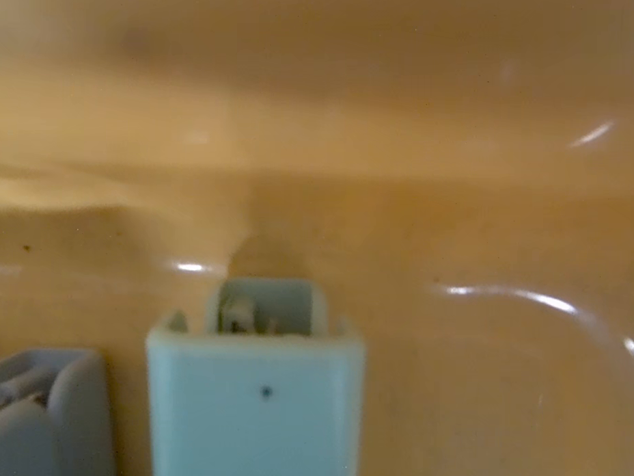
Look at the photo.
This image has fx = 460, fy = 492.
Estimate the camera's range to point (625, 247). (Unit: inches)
3.5in
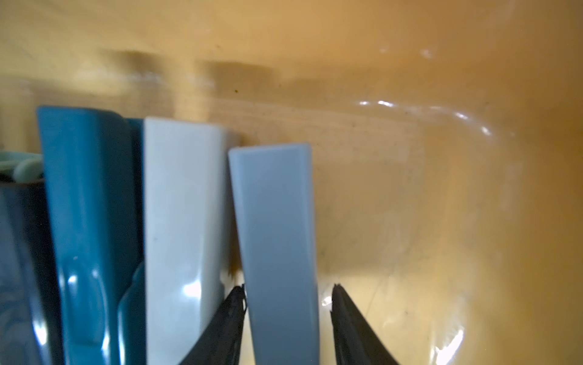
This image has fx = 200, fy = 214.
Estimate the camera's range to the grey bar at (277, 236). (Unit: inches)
2.7in
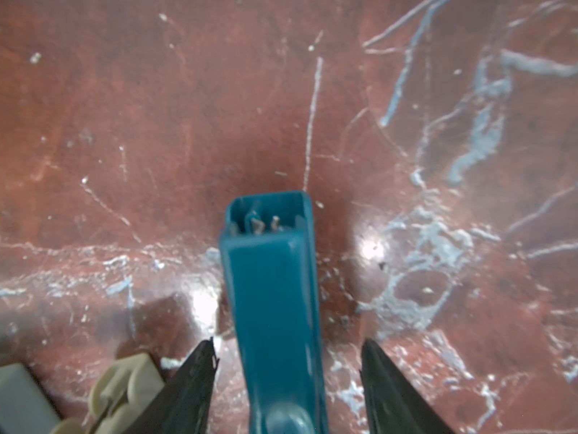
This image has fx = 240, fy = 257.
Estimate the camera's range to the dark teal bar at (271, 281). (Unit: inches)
2.2in
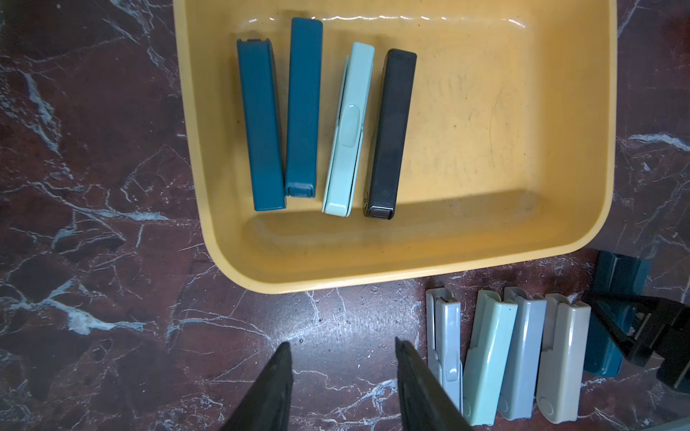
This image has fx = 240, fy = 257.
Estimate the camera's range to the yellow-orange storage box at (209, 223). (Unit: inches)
6.8in
